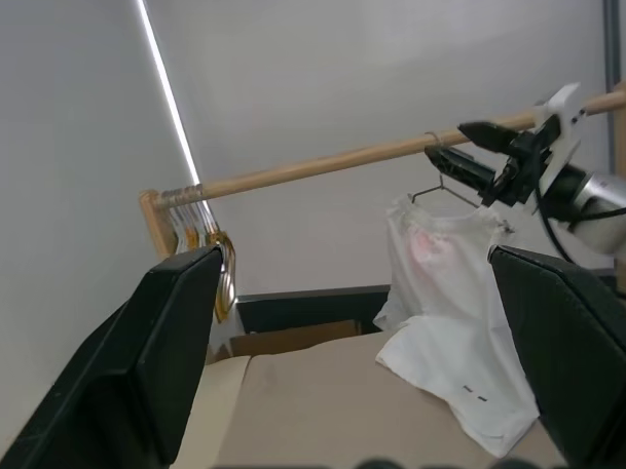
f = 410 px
From where this photo was taken, how far away is the shorts at pixel column 451, row 319?
1: 36 cm
2: 68 cm
Answer: 2
From where this photo was taken, how far away is the wooden rail at pixel column 328, row 165?
1: 41 cm
2: 136 cm
3: 74 cm
4: 22 cm
Answer: 3
From where this photo was taken, how far away is pixel column 195, row 374?
1: 8 cm
2: 5 cm
3: 15 cm
Answer: 1
From where this photo was taken, how far away is pixel column 508, row 199?
1: 115 cm
2: 203 cm
3: 65 cm
4: 37 cm
Answer: 4
From where this photo was taken, how far away is pixel column 224, row 194?
1: 78 cm
2: 155 cm
3: 110 cm
4: 55 cm
Answer: 1
